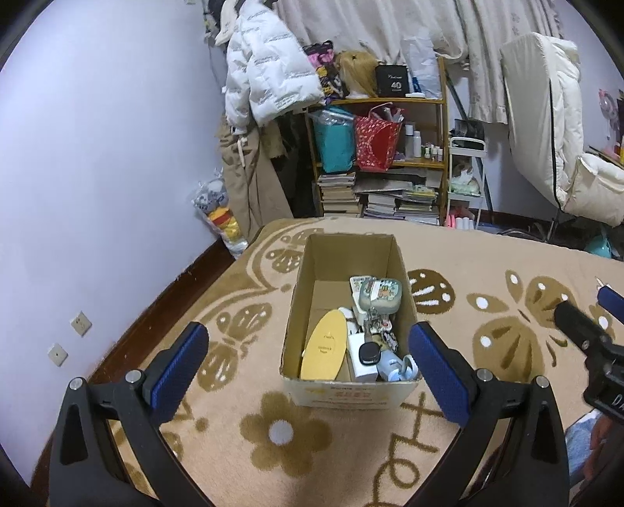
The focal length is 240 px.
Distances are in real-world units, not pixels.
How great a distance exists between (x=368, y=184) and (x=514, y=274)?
3.067ft

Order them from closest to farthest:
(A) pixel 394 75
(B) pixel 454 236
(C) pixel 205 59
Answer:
(B) pixel 454 236 → (A) pixel 394 75 → (C) pixel 205 59

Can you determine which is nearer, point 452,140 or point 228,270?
point 228,270

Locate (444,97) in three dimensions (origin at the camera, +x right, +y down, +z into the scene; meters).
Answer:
(0.607, -0.705, 0.778)

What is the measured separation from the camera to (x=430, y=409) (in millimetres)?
239

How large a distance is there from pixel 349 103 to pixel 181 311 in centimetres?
137.5

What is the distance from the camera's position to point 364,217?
129.7cm

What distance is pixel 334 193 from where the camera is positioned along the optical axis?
4.066 ft

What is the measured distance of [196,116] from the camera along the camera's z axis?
107.7 cm

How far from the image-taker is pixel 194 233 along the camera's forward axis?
1.25m

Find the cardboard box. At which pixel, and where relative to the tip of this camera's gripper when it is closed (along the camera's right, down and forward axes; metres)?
(347, 392), offset (0.040, 0.107, 0.088)

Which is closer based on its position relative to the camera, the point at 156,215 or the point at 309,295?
the point at 309,295

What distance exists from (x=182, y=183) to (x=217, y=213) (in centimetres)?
25.9

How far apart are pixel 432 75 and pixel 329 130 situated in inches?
22.78

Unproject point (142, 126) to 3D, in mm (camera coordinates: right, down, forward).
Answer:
(-787, -610, 816)

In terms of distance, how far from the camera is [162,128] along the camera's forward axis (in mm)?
915

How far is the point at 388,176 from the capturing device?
1.20 meters

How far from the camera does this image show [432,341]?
0.08 m
